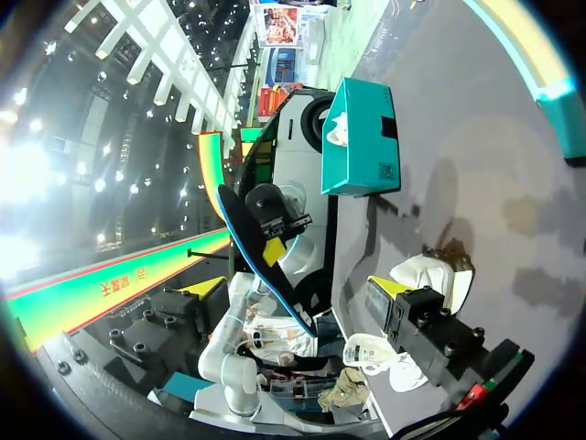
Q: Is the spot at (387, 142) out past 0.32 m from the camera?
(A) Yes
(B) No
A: A
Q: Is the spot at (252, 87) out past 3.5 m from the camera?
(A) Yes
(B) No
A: A
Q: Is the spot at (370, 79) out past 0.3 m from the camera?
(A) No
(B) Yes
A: B
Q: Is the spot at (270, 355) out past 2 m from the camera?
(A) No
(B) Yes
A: A
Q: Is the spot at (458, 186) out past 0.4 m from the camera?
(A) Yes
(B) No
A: B
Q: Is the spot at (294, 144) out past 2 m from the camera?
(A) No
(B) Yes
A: B
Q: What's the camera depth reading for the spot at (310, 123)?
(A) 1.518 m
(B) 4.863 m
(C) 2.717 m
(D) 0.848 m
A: C
